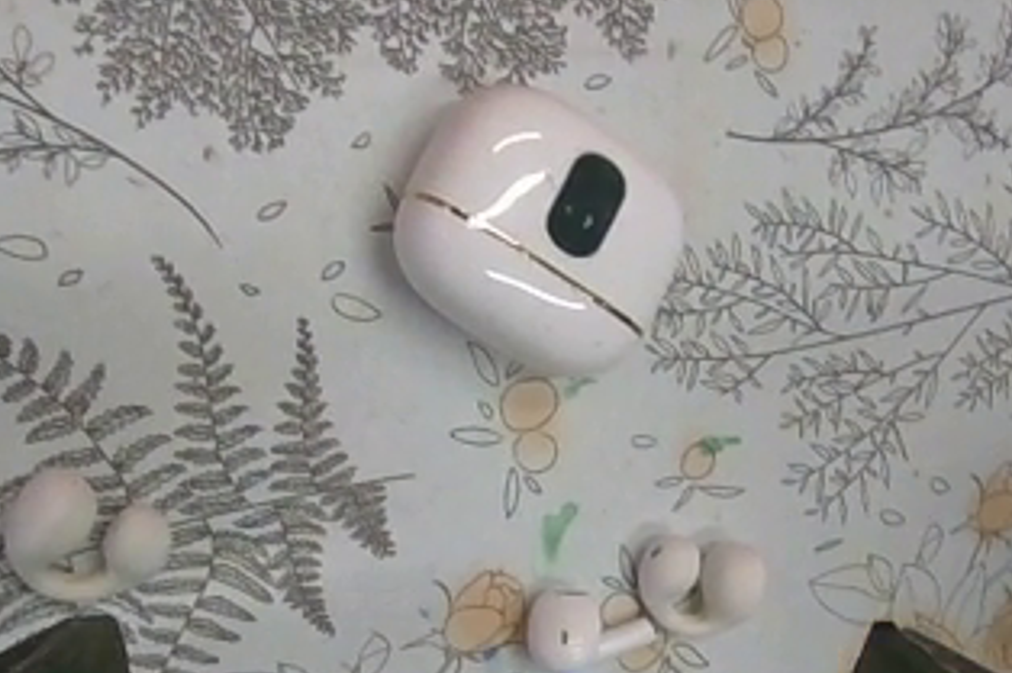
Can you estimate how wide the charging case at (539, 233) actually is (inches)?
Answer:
2.1
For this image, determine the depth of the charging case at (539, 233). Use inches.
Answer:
8.8
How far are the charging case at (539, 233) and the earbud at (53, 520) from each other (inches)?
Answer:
3.8
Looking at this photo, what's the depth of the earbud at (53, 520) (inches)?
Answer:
8.4
